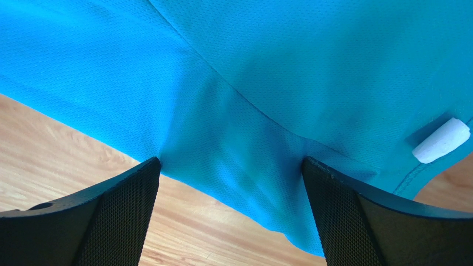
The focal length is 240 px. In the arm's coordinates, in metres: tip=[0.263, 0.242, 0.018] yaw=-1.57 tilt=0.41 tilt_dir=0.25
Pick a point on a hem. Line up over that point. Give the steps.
Hem: at (233, 160)
Going straight down, the gripper lands at: (232, 159)
Error right in the picture ≈ 0.001 m
Error up in the picture ≈ 0.001 m
Picture right, in the arm's axes = (cos(yaw), sin(yaw)) = (cos(-1.57), sin(-1.57)) = (0.001, -1.000)
Picture up, in the arm's axes = (-sin(yaw), cos(yaw)) = (1.000, 0.001)
Move = error right × picture right + error up × picture up = 0.001 × (0.001, -1.000) + 0.001 × (1.000, 0.001) = (0.001, -0.001) m
Goal = tip + move = (0.263, 0.242) + (0.001, -0.001) = (0.264, 0.241) m
Distance to move = √(0.001² + (-0.001)²) = 0.001 m
Lined up before moving (within 0.02 m)? 0.001 < 0.02, so yes
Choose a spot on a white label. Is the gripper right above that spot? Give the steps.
White label: at (441, 140)
Going straight down, the gripper lands at: (232, 159)
Error right in the picture ≈ 0.113 m
Error up in the picture ≈ 0.021 m
Picture right, in the arm's axes = (cos(yaw), sin(yaw)) = (cos(-1.57), sin(-1.57)) = (0.001, -1.000)
Picture up, in the arm's axes = (-sin(yaw), cos(yaw)) = (1.000, 0.001)
Move = error right × picture right + error up × picture up = 0.113 × (0.001, -1.000) + 0.021 × (1.000, 0.001) = (0.021, -0.113) m
Goal = tip + move = (0.263, 0.242) + (0.021, -0.113) = (0.284, 0.129) m
Distance to move = √(0.021² + (-0.113)²) = 0.115 m
Lined up (within 0.02 m)? 0.115 ≥ 0.02, so no
